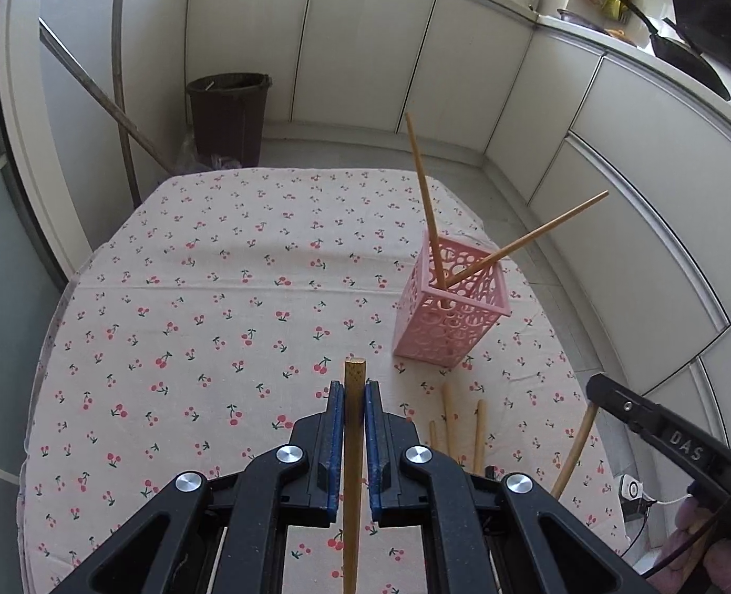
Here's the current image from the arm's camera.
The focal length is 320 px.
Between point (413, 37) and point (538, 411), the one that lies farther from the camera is point (413, 37).
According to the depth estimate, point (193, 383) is 25 cm from the camera.
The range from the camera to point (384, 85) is 98 cm.
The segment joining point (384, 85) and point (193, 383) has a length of 113 cm.
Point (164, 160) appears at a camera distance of 49 cm.
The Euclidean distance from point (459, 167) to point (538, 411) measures 119 cm.
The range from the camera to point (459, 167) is 127 cm.
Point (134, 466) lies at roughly 19 cm from the camera.
